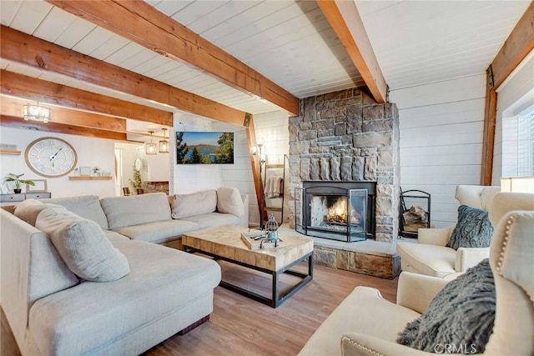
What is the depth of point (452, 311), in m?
0.77
